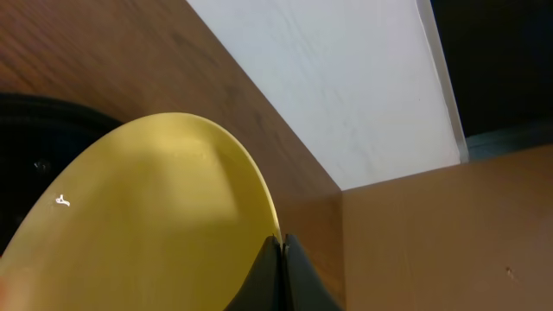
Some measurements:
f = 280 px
Tell me how far into the scene pixel 205,60 sits, measured from the camera. 530 mm
what depth is pixel 38,24 at 298 mm
From where the camera sits, does the white wall at 346,79 lie nearer than pixel 306,143? yes
Find which of pixel 527,260 and pixel 500,147 lies farther from the camera. pixel 500,147
Give the 3D distance separating pixel 527,260 and the white wall at 346,79. 537 mm
Please report the distance between the lens and pixel 302,143. 798 mm
How far are pixel 485,136 and pixel 38,24 from each other? 967 mm
Say how far pixel 302,143 is from pixel 205,60. 373 mm
